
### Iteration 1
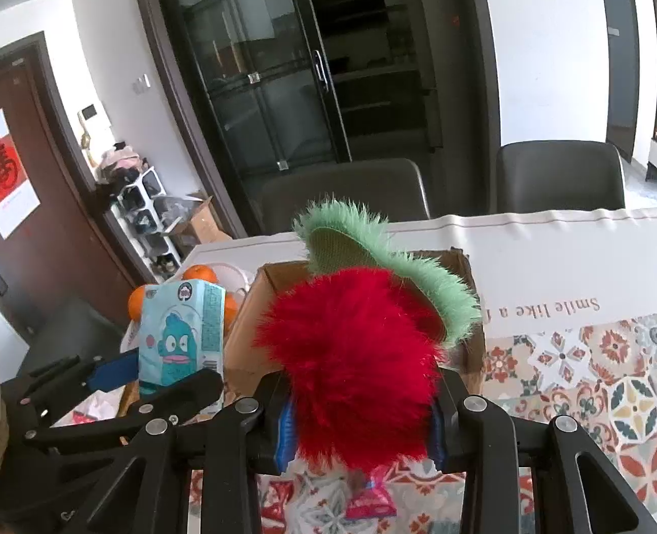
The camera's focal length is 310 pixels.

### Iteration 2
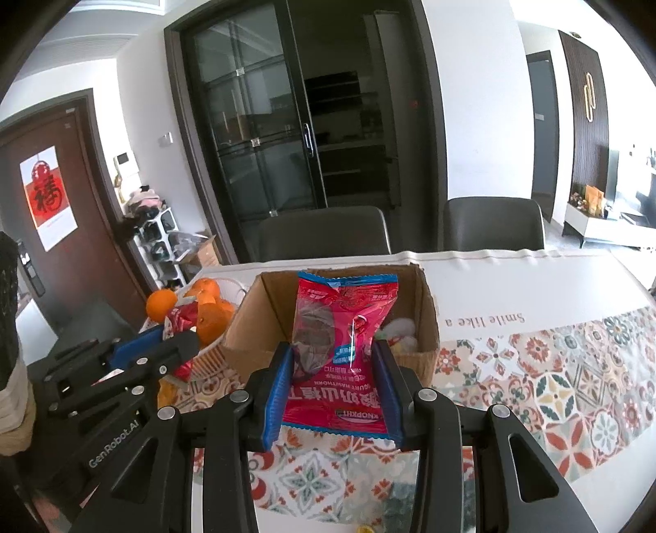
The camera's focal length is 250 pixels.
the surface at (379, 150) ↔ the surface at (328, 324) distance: 3244 mm
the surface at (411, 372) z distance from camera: 90 mm
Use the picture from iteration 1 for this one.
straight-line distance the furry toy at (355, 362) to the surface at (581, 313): 442 mm
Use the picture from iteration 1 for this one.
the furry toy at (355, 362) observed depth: 82 mm
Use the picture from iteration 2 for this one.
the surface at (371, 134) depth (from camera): 2836 mm
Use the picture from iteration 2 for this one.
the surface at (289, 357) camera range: 106 mm
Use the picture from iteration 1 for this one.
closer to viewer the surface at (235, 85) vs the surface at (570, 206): the surface at (570, 206)
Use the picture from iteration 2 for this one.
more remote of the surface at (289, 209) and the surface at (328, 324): the surface at (289, 209)
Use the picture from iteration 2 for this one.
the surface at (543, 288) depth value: 429 mm
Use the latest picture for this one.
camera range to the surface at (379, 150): 2826 mm
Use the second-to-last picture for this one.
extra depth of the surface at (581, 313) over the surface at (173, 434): 272 mm
